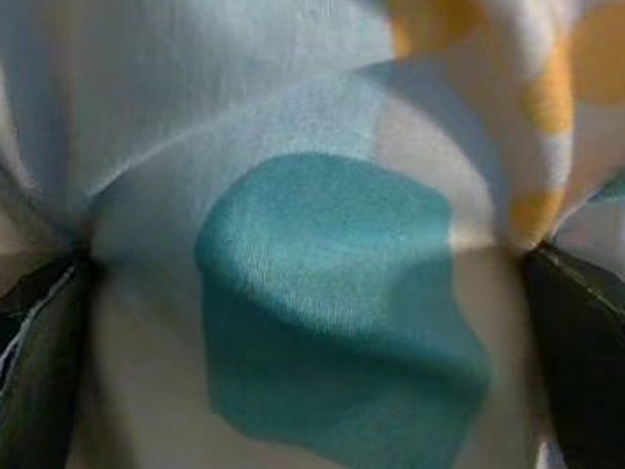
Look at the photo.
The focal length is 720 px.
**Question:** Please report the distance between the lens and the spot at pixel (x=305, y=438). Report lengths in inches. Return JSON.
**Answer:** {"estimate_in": 3.7}

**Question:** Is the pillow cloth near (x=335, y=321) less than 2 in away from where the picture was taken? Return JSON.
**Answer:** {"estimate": false}

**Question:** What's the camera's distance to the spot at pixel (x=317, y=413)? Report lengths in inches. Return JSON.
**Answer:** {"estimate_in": 3.7}

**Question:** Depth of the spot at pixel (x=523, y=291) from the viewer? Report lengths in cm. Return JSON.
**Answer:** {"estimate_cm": 10.4}

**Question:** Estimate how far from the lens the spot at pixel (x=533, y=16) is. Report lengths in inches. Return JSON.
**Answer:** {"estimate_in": 3.0}

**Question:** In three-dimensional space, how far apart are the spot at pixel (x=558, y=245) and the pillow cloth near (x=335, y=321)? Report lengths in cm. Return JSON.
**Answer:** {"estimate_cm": 3.7}

